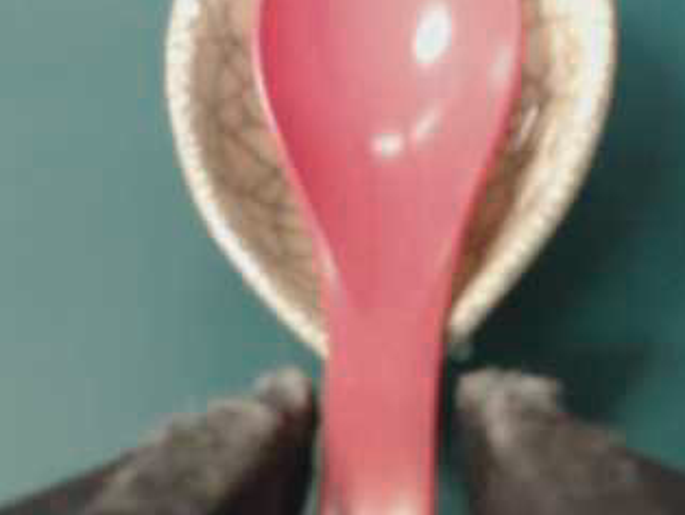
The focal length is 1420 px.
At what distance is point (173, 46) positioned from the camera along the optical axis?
8.41 inches

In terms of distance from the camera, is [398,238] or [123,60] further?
[123,60]

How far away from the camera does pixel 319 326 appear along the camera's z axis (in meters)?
0.193

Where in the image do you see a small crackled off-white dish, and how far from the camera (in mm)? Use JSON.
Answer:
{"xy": [548, 105], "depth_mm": 208}

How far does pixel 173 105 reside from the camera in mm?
208

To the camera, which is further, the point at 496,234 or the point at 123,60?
the point at 123,60

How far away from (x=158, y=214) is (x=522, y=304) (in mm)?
59

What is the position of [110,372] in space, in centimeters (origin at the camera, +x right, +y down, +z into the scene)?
(-3.4, 1.7, 21.1)

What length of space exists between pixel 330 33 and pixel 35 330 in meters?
0.063

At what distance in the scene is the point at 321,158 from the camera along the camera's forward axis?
206 millimetres

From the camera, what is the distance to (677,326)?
209mm

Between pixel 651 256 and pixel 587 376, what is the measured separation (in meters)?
0.024

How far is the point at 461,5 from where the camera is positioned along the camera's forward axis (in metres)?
0.217

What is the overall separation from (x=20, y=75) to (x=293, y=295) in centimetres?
7.8

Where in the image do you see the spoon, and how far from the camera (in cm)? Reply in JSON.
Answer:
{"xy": [378, 256], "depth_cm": 19.4}

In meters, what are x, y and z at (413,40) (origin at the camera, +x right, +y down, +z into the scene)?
(0.011, -0.033, 0.217)

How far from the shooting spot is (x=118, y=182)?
0.757ft

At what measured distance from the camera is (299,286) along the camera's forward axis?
197 millimetres

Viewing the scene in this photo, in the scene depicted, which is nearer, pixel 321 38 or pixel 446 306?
pixel 446 306
